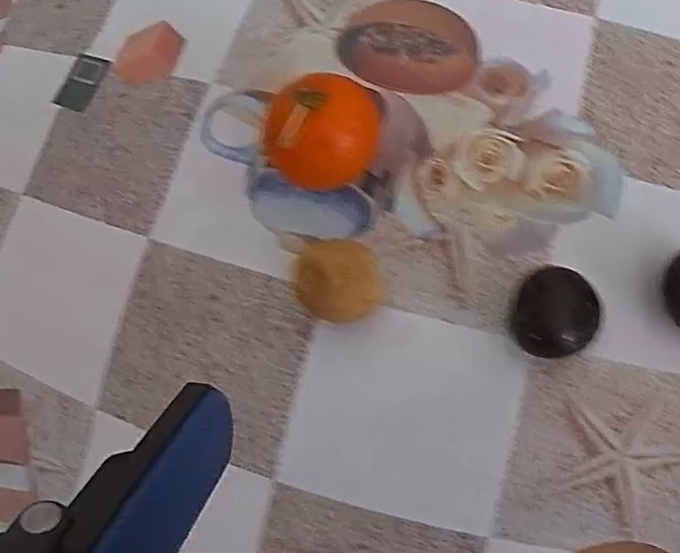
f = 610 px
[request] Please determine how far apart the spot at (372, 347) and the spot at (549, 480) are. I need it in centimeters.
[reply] 6.7 cm
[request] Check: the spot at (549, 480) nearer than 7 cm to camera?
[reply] no
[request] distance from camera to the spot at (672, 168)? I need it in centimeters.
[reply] 18.0 cm
